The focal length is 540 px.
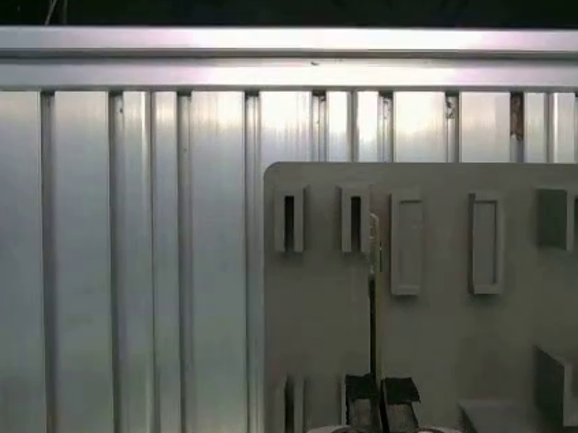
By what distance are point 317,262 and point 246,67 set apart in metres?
0.12

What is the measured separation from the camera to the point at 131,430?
339 millimetres

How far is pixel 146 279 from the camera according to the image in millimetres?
333

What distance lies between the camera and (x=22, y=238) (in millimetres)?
335

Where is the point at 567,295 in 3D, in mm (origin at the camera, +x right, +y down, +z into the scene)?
(166, 47, 308)

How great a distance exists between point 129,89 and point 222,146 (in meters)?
0.07

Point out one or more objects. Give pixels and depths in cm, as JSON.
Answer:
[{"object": "grey tray", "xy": [442, 350], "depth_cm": 31.5}]

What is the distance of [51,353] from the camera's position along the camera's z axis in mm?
339

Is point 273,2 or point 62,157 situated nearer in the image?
point 62,157

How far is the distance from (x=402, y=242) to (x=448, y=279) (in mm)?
38

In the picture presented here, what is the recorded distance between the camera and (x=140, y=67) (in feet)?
1.06

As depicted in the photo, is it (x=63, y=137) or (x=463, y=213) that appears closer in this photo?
(x=463, y=213)

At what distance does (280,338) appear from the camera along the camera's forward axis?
321mm

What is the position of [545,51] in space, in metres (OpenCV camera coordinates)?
(0.154, -0.099, 0.307)

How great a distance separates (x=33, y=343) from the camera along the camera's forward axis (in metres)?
0.34

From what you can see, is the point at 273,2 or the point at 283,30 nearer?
the point at 283,30

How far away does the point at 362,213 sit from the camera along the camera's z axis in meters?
0.29

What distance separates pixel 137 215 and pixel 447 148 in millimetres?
189
